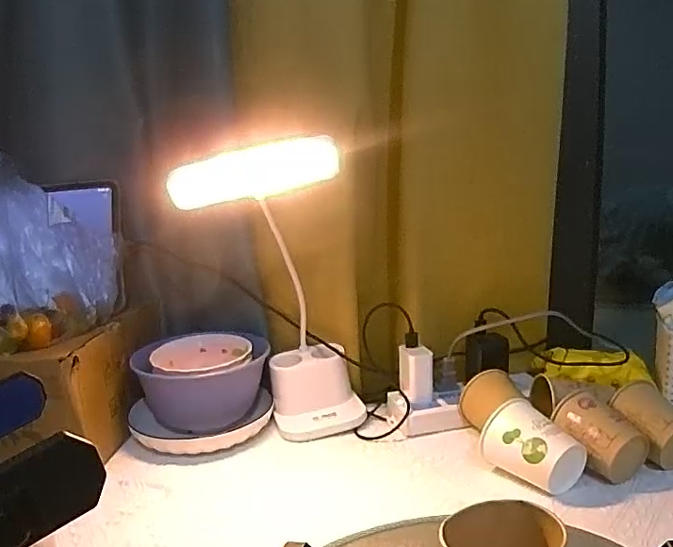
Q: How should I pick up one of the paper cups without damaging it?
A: Grip it gently so it isn't crushed.
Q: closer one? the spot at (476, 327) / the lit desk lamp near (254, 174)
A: The lit desk lamp near (254, 174).
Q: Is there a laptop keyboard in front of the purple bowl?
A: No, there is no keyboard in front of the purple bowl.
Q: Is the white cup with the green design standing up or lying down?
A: It is lying on its side.
